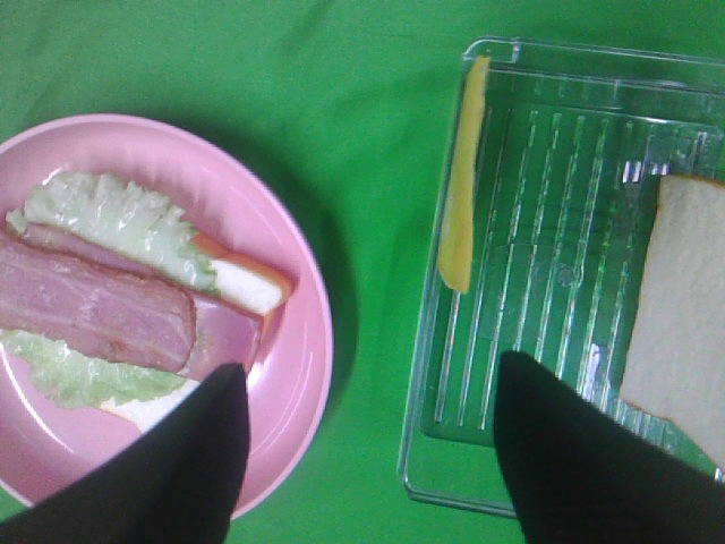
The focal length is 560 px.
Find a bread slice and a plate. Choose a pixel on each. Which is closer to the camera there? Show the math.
Bread slice: pixel (675, 356), depth ≈ 23.5 cm
Plate: pixel (53, 444), depth ≈ 31.0 cm
Compare the depths: 23.5 < 31.0
Answer: bread slice
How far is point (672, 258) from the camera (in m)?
0.246
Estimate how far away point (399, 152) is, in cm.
28.0
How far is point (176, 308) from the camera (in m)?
0.264
